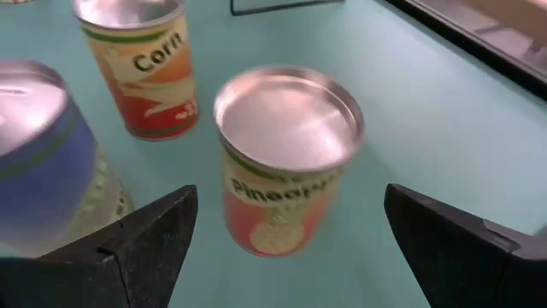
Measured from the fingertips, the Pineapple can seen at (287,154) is 0.02 metres away.
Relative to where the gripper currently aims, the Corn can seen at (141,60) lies 0.09 metres to the left and 0.05 metres up.
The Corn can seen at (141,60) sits 0.18 metres from the camera.
